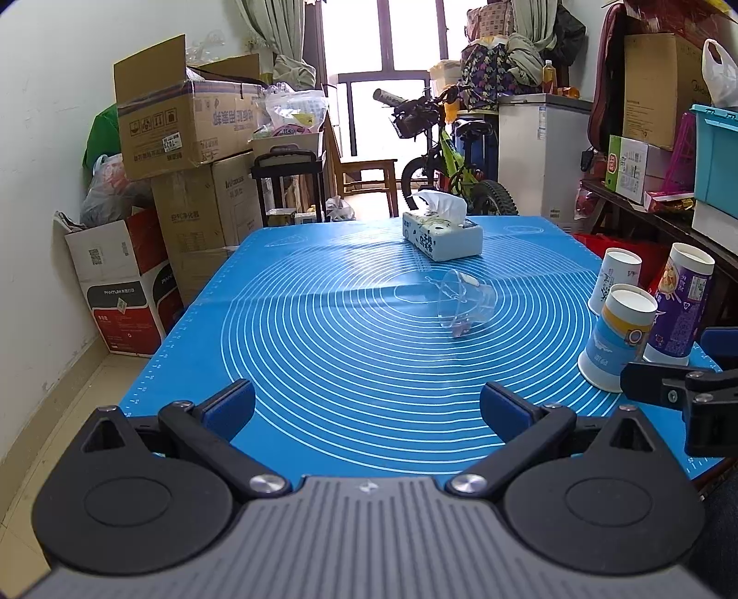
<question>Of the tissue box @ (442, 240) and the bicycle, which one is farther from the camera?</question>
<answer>the bicycle</answer>
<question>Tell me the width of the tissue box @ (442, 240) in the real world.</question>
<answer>7.0 centimetres</answer>
